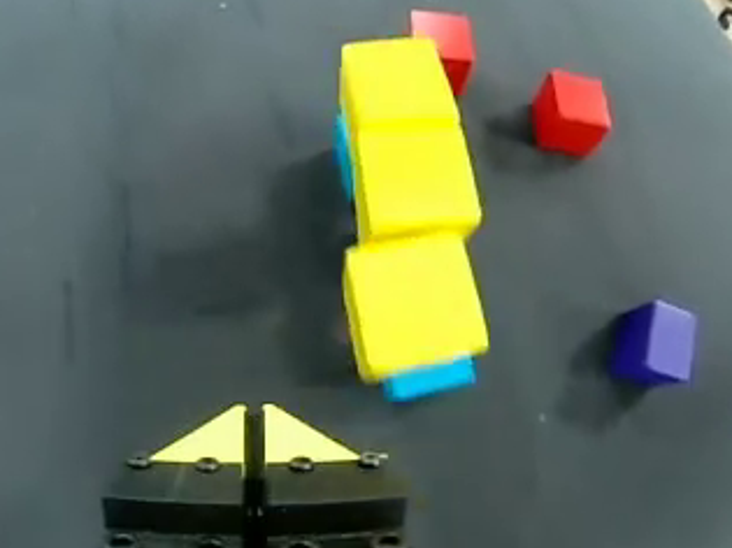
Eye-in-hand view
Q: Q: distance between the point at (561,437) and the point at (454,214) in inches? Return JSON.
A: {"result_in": 5.3}
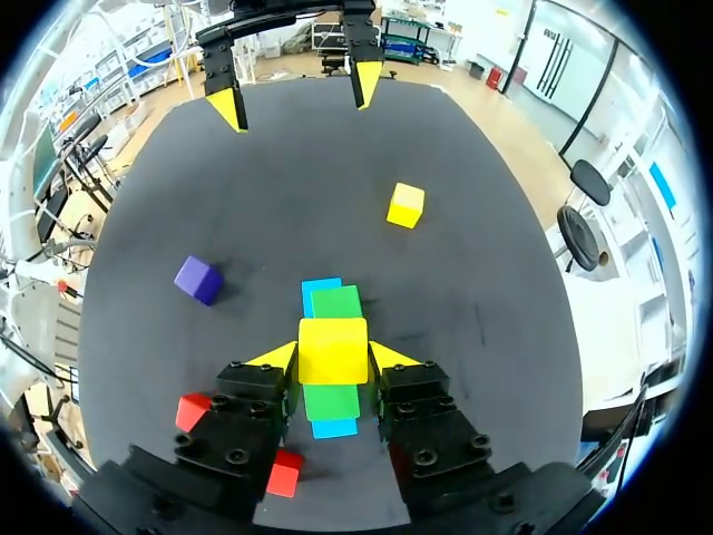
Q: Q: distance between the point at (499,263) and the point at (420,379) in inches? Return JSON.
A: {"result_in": 8.7}
